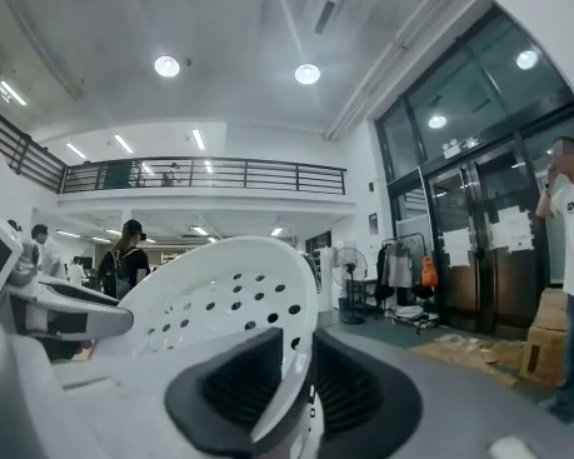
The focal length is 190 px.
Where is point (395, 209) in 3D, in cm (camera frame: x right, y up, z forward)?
(224.4, 43.2, 355.1)

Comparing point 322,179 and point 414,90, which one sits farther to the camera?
point 322,179

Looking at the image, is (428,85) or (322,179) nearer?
(428,85)

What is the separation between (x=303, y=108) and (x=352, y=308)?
4722 mm

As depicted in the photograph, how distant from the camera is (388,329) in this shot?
8.352 feet

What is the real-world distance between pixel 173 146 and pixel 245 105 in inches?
86.58

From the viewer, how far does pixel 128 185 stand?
370.2 centimetres

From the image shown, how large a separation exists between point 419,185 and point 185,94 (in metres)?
5.309

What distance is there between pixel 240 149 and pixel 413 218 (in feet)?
13.455

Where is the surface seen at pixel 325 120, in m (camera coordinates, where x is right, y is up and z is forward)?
(1.013, 2.943, 4.651)

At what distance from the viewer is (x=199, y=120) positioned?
4279 millimetres

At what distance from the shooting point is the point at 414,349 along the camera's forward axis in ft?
5.728

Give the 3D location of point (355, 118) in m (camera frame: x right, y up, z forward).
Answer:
(1.651, 2.751, 4.104)

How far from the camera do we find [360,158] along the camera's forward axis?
13.712 feet

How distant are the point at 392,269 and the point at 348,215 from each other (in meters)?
2.043

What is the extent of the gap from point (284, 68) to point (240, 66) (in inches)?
35.00

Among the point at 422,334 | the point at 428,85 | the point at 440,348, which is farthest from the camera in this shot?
the point at 428,85

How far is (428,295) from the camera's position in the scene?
90.61 inches

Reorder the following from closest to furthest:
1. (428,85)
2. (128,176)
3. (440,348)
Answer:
(440,348), (428,85), (128,176)

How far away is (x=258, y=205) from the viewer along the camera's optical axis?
4006 millimetres

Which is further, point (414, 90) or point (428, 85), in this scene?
point (414, 90)

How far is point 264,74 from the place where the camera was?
3358mm

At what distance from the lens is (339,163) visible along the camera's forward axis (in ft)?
16.162
